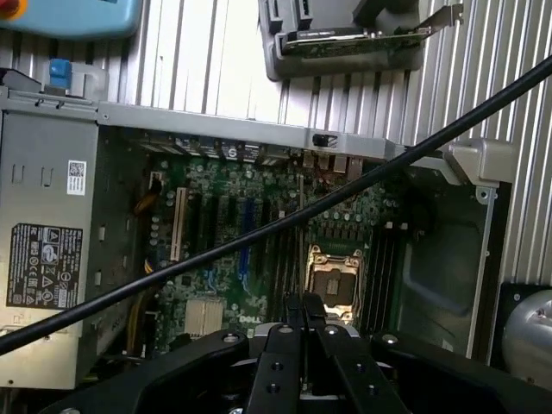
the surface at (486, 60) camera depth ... 18 inches
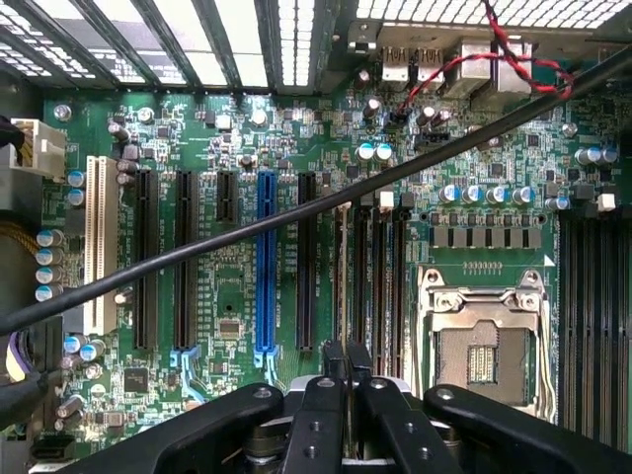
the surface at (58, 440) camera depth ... 8 inches
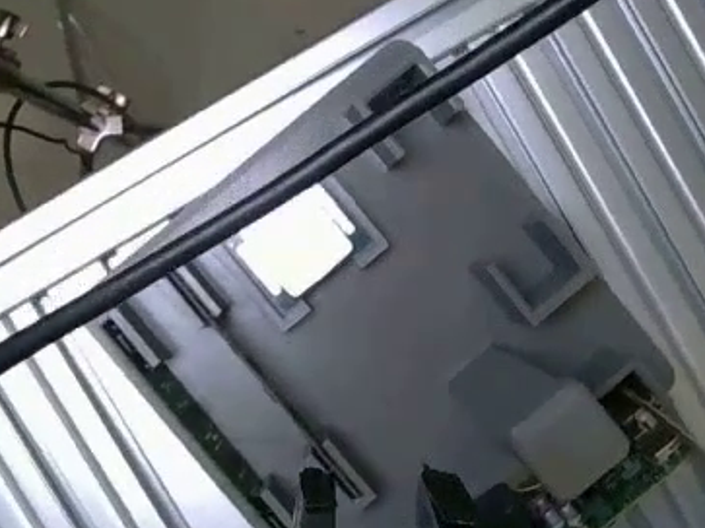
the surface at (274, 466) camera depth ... 14 inches
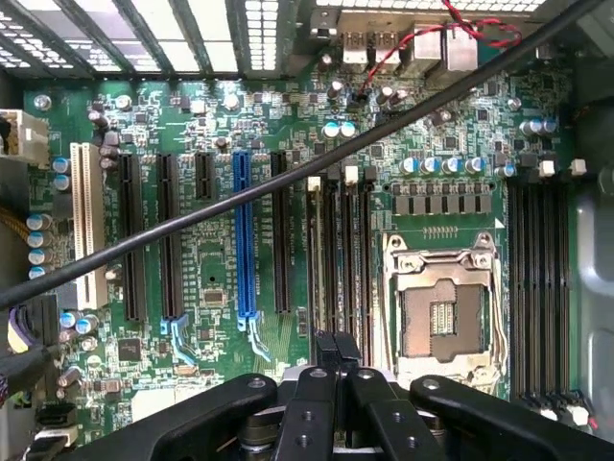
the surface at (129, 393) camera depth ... 8 inches
